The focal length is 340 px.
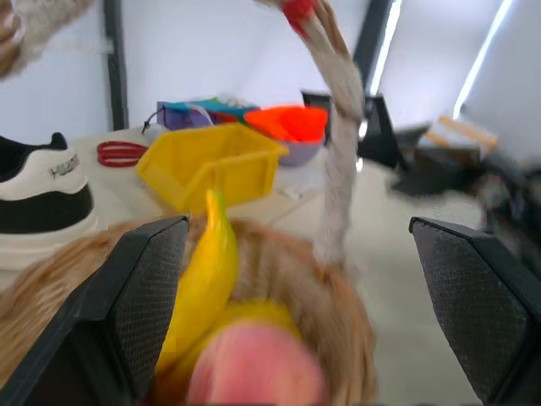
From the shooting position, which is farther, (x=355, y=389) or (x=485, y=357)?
(x=355, y=389)

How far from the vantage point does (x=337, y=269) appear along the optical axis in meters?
0.22

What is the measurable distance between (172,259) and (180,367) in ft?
0.44

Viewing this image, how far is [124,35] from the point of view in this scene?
81.8 cm

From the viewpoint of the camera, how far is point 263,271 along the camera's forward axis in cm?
27.0

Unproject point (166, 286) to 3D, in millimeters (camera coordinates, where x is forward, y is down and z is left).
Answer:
(84, 20, 26)

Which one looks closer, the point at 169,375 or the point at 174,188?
the point at 169,375

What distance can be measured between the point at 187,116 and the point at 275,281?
1.442ft

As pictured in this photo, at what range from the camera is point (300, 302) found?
241 mm

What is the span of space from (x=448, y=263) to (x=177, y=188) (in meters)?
0.36

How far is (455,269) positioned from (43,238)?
33.7cm

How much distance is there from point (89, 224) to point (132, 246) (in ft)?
1.00

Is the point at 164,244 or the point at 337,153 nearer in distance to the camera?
the point at 164,244

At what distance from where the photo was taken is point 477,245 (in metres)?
0.07

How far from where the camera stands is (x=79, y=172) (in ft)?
1.04

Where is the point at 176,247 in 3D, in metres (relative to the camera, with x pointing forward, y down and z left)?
(0.091, 0.012, 0.026)

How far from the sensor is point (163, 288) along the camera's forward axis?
0.267ft

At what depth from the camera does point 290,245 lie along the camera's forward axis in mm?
251

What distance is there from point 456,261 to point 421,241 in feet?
0.07

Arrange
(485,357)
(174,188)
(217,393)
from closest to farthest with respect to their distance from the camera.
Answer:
(485,357), (217,393), (174,188)

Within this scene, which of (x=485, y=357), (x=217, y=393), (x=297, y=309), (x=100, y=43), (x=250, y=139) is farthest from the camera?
(x=100, y=43)

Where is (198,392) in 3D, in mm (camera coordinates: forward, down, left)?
(166, 94, 36)

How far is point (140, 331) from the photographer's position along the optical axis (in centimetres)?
6.8
